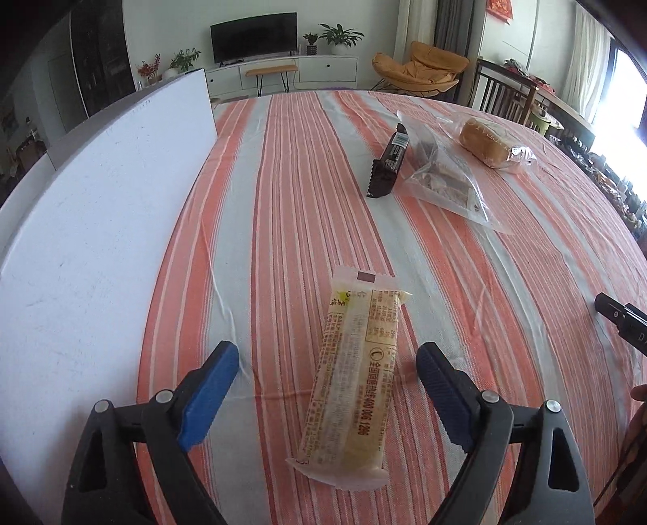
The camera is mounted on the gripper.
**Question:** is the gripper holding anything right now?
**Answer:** no, the jaws are open and empty

**Question:** depth of pixel (179, 226)
**Answer:** roughly 16.9 cm

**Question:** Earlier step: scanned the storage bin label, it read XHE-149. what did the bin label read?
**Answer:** XHE-149

**Question:** Between the long yellow snack packet at (355, 376) and the striped tablecloth at (284, 181), which is further from where the shot was taken?
**Answer:** the striped tablecloth

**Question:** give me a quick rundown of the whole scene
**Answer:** A table covered in red and white striped cloth has a long yellowish packet, a dark wrapped bar and clear plastic packaging on it, including one with a brown bread-like item. A white panel stands along the left side. Behind the table there's a TV on a white cabinet, some potted plants and a tan chair.

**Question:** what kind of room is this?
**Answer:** a home living area

